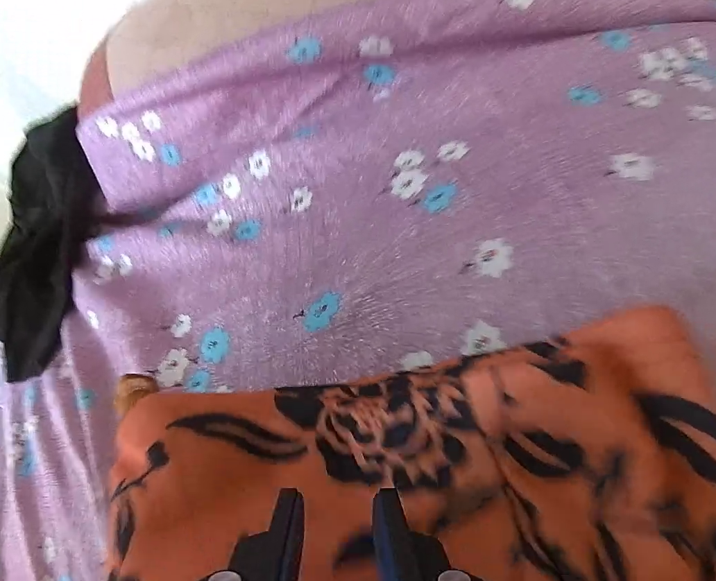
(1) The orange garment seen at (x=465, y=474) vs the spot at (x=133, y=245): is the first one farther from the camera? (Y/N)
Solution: N
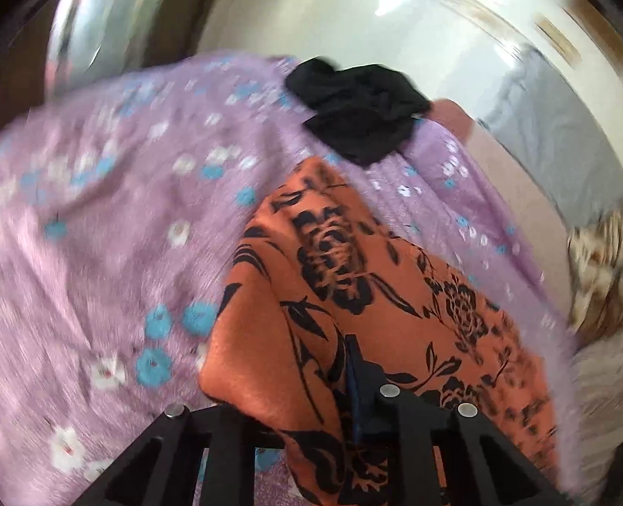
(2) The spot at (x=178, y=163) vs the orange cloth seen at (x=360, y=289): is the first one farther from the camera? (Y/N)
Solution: Y
